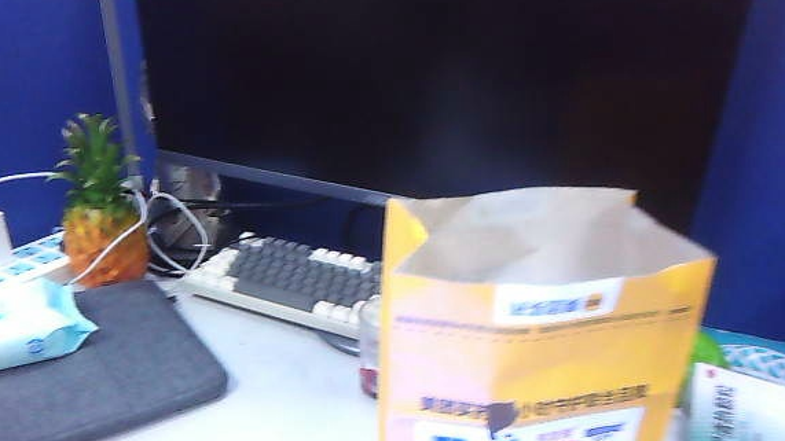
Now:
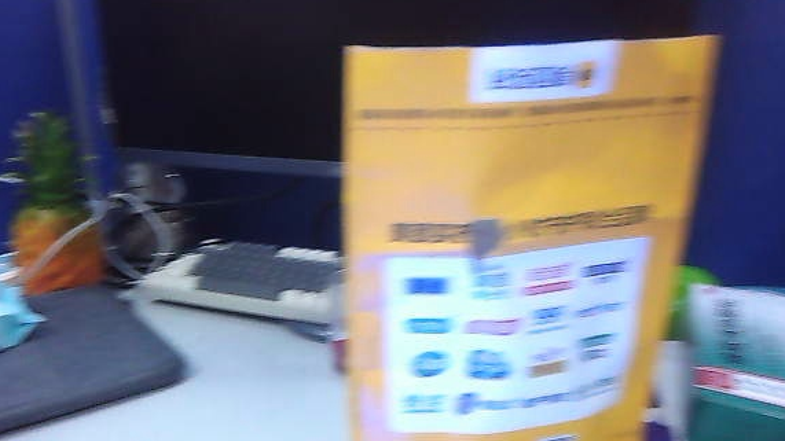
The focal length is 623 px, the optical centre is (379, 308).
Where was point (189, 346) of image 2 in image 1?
[230, 353]
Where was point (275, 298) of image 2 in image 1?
[308, 310]
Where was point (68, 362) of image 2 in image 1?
[123, 377]
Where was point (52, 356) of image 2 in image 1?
[109, 369]
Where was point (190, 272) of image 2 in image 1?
[229, 272]
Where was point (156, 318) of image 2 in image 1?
[197, 316]
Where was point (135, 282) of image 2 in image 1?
[176, 272]
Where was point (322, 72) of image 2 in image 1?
[362, 105]
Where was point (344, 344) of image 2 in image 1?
[372, 372]
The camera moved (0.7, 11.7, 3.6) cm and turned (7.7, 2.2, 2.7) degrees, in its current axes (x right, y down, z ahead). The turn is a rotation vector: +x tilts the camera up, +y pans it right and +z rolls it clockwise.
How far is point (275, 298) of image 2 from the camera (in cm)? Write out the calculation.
Same point in image 1: (308, 310)
Lens distortion: small
With the camera's turn undone = (308, 310) rotated by (-7.7, -2.2, -2.7) degrees = (285, 398)
Shift in y = 398 − 298 = 100 px
Pixels from centre = 398 − 308 = 90 px
Depth = (focal length × move down − pixels from centre × move ahead) / shift = (623 × 11.7 − 90 × 3.6) / 100 = (7289.1 − 324) / 100 = 6965.1 / 100 = 69.7 cm
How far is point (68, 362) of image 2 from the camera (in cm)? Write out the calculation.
Same point in image 1: (123, 377)
Lens distortion: small
With the camera's turn undone = (123, 377) rotated by (-7.7, -2.2, -2.7) degrees = (93, 479)
Shift in y = 479 − 362 = 117 px
Pixels from centre = 479 − 308 = 171 px
Depth = (focal length × move down − pixels from centre × move ahead) / shift = (623 × 11.7 − 171 × 3.6) / 117 = (7289.1 − 615.6) / 117 = 6673.5 / 117 = 57.0 cm
